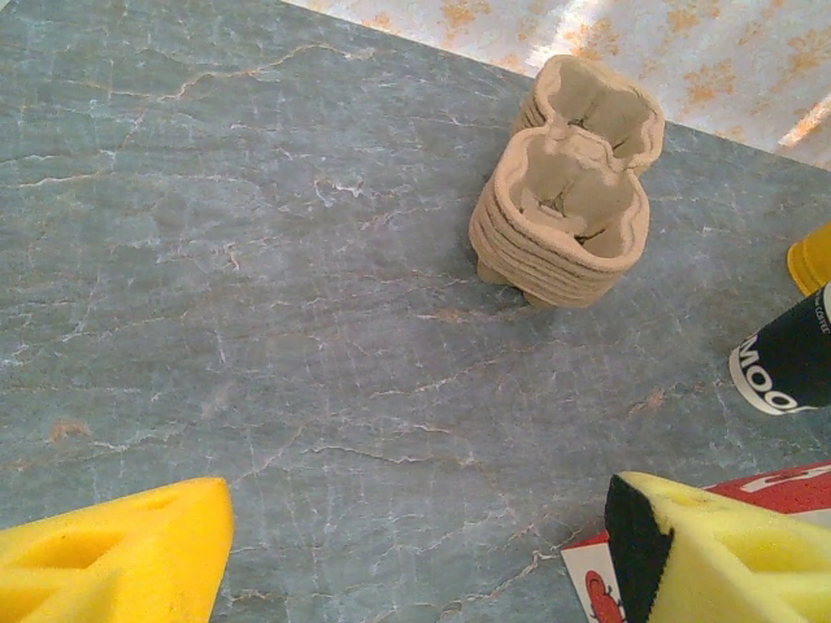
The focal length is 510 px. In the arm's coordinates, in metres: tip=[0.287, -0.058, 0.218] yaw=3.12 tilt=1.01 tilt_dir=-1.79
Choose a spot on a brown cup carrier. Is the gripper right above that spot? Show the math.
Brown cup carrier: pixel (561, 214)
Going straight down, the gripper lands at: (303, 572)
Gap right in the image: about 0.157 m
Gap up in the image: about 0.234 m
Image right, in the arm's axes = (cos(yaw), sin(yaw)) = (cos(3.12), sin(3.12)) = (-1.000, 0.022)
Image up, in the arm's axes = (-sin(yaw), cos(yaw)) = (-0.022, -1.000)
Move = gap right * image right + gap up * image up = 0.157 * (-1.000, 0.022) + 0.234 * (-0.022, -1.000) = (-0.162, -0.231) m
Target = tip + move = (0.287, -0.058) + (-0.162, -0.231) = (0.125, -0.289) m
Distance to move = sqrt((-0.162)^2 + (-0.231)^2) = 0.282 m
Lined up (within 0.02 m)? 0.282 >= 0.02, so no
